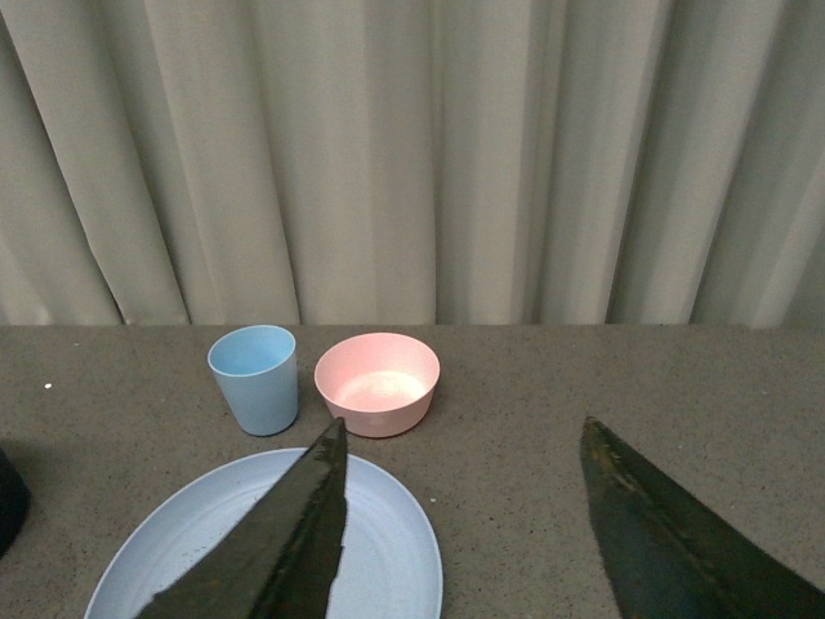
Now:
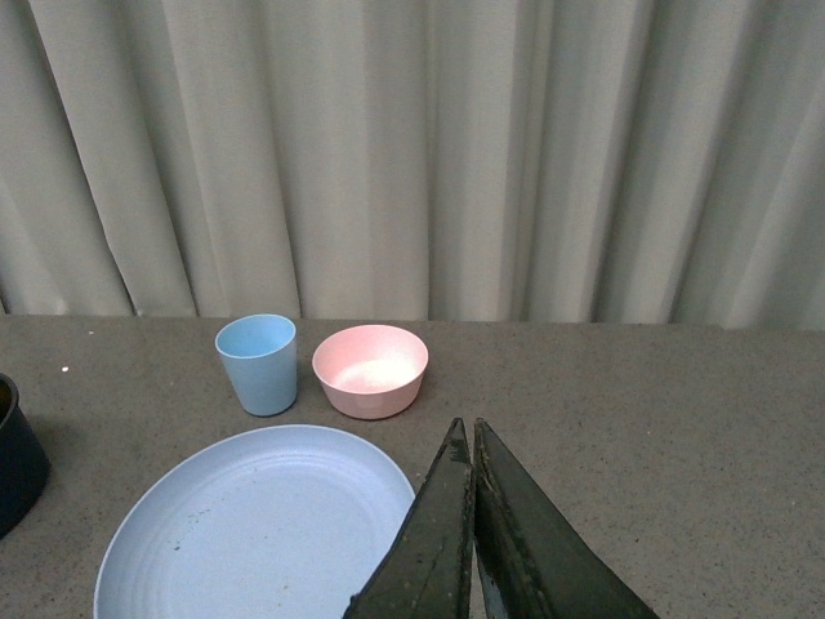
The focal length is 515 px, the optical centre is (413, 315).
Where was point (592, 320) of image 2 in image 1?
[608, 321]
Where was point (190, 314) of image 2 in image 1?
[181, 321]
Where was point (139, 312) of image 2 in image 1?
[128, 321]
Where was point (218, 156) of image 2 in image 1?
[207, 153]
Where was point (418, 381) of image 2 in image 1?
[429, 394]
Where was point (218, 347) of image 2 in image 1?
[211, 364]
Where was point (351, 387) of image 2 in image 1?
[356, 403]
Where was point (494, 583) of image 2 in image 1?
on the gripper
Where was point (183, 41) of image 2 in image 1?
[165, 27]
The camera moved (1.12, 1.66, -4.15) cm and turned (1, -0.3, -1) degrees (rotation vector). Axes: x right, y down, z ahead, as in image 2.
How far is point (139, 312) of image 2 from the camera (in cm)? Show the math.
Match in image 1: (128, 321)
Lens distortion: small
With the camera's turn undone = (128, 321) rotated by (-1, 0.3, 1) degrees = (131, 325)
Parallax in y = 325 − 312 = 13 px
Pixels from centre = 325 − 315 = 10 px
Depth = (focal length × move down − pixels from centre × move ahead) / parallax = (515 × 1.66 − 10 × (-4.15)) / 13 = (854.9 − (-41.5)) / 13 = 896.4 / 13 = 69.0 cm
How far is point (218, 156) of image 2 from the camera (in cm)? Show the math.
Match in image 1: (207, 153)
Lens distortion: small
With the camera's turn undone = (207, 153) rotated by (-1, 0.3, 1) degrees = (214, 160)
Parallax in x = 214 − 218 = -4 px, too small to triangulate
Depth ≈ 57.1 cm
